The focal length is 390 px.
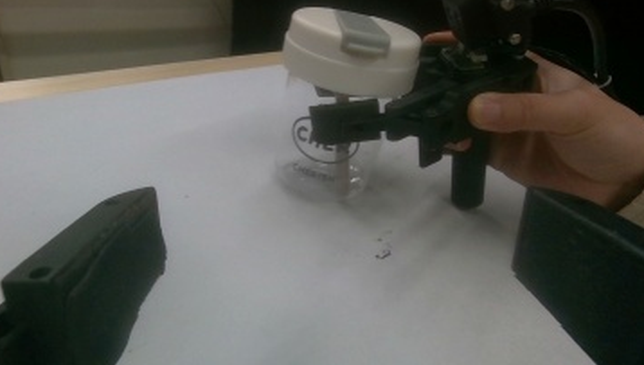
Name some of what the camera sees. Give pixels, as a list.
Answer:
- clear plastic jar (326, 155)

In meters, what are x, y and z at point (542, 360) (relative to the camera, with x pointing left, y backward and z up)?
(-0.108, -0.199, -0.088)

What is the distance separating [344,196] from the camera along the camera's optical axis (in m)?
0.27

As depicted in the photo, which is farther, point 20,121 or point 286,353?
point 20,121

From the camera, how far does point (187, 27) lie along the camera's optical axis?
1651mm

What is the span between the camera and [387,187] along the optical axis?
12.15 inches

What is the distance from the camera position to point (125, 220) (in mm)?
75

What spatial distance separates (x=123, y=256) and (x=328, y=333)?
13.3cm

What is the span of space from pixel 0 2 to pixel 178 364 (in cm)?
143.8

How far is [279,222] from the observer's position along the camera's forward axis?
0.25 metres

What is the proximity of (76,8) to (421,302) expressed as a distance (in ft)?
5.04

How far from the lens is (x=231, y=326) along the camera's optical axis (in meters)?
0.18

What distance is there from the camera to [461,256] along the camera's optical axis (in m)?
0.26

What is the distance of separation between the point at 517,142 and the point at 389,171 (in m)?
0.10

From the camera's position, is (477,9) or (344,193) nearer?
(477,9)

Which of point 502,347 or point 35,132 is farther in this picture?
point 35,132

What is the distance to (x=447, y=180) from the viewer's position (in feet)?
1.10

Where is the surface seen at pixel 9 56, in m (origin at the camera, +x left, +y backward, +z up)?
(1.009, -1.180, 0.407)
